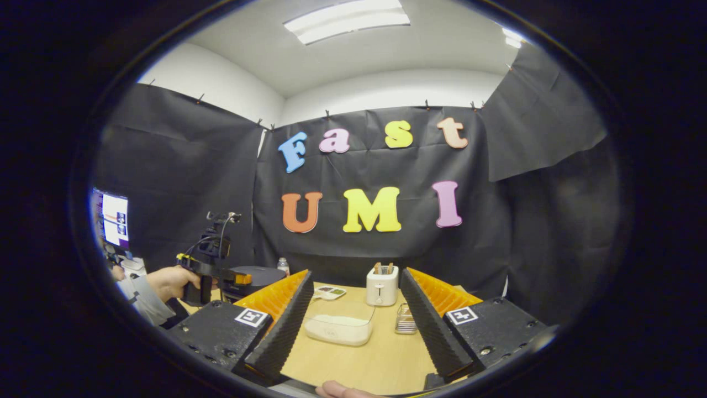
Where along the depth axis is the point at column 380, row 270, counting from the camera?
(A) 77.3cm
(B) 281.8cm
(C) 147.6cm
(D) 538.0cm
A
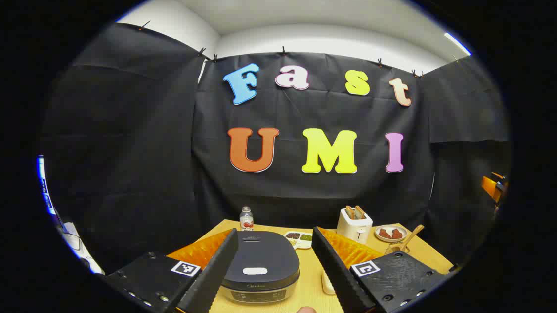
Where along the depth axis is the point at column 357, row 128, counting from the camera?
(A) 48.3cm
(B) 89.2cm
B
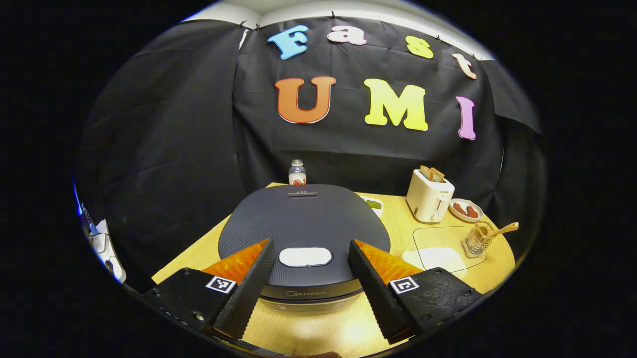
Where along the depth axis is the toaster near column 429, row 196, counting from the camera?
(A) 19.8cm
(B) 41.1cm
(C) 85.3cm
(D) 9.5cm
B
